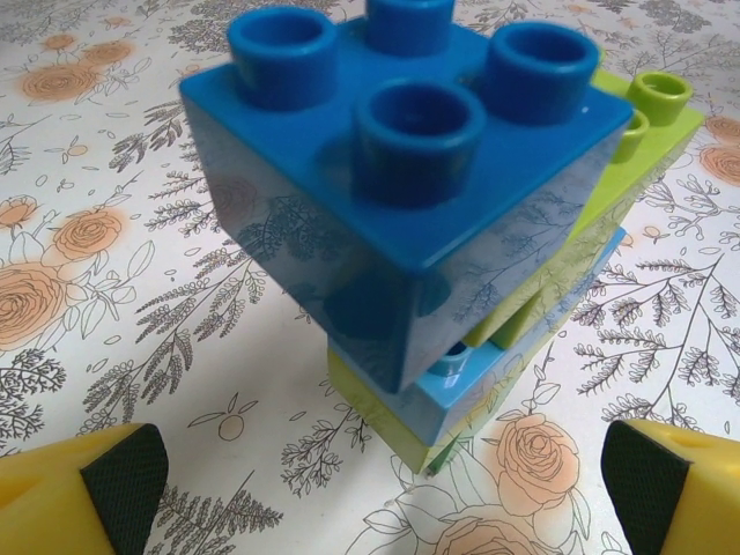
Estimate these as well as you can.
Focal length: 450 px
**To widen the gap between the lime green lego brick at (622, 182) and the blue brick at (399, 253), which way in the picture should the lime green lego brick at (622, 182) be slid, left or right?
A: left
B: right**
B: right

**Cutting a strip off one side of this photo to lose the blue brick at (399, 253) but keep the lime green lego brick at (622, 182), which side should I cut, right or left?
A: left
B: right**
A: left

**If the only one of the blue brick at (399, 253) and the lime green lego brick at (622, 182) left unmoved is the one nearest the lens, is the lime green lego brick at (622, 182) left unmoved?
A: no
B: yes**
A: no

